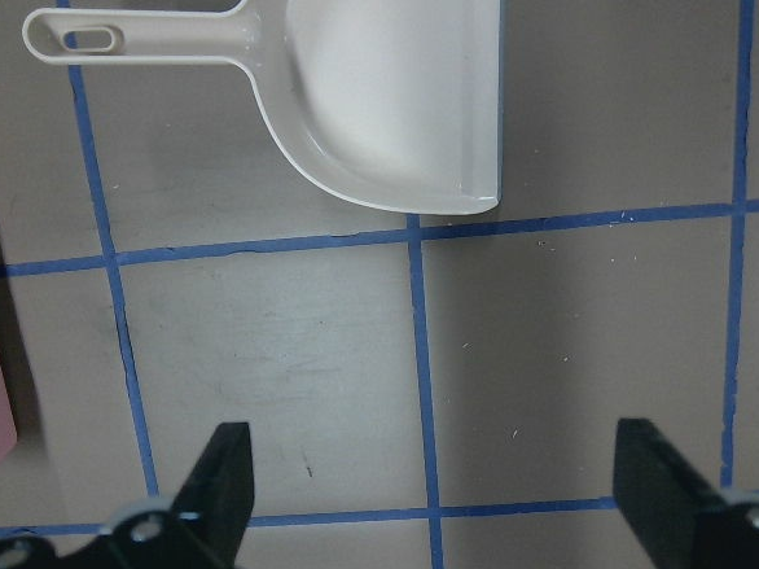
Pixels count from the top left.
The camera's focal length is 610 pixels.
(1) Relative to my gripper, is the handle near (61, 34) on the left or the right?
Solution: left
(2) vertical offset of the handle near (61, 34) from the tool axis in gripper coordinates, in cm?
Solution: 13.8 up
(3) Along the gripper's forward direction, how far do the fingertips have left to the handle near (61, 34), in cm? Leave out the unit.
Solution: 22.5
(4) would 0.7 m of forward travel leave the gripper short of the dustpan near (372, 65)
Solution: no
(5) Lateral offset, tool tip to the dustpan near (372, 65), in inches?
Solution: 1.2 left
